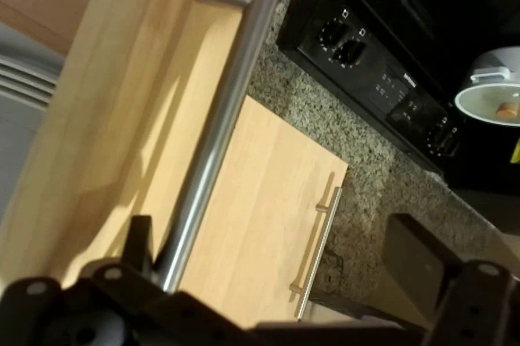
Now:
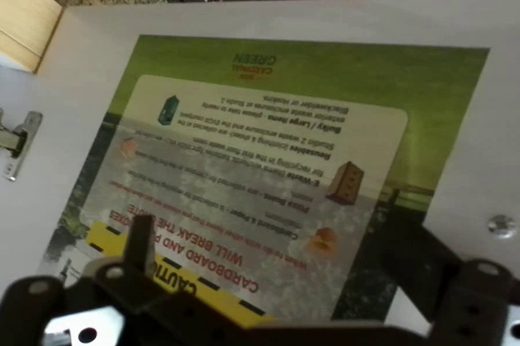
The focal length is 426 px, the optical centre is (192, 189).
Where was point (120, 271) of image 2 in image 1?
on the gripper
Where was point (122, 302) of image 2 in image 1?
on the gripper
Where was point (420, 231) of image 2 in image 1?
on the gripper
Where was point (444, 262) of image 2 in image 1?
on the gripper
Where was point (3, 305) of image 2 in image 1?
on the gripper
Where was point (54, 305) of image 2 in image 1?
on the gripper
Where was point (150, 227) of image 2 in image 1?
on the gripper
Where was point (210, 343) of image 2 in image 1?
on the gripper
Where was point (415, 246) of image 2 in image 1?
on the gripper
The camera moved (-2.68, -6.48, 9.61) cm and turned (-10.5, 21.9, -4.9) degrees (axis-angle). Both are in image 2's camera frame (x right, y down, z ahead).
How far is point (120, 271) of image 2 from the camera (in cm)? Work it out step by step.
Same point in image 1: it moves with the camera, so can't triangulate
Depth by eye ≈ 11.5 cm
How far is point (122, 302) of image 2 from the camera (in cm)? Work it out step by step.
Same point in image 1: it moves with the camera, so can't triangulate
Depth by eye ≈ 10.2 cm
